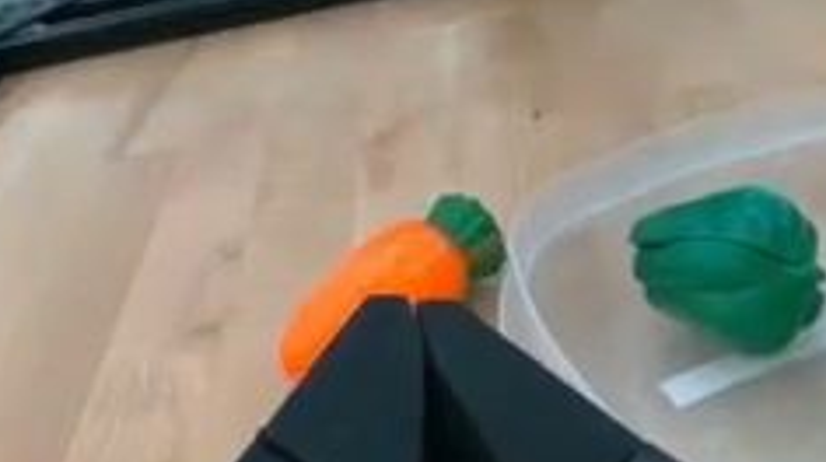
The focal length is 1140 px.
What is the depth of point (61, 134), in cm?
64.4
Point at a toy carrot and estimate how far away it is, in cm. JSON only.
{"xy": [425, 260], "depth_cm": 38.9}
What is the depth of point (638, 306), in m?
0.38
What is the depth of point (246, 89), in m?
0.63
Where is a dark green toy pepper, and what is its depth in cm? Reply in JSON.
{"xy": [726, 271], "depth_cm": 33.1}
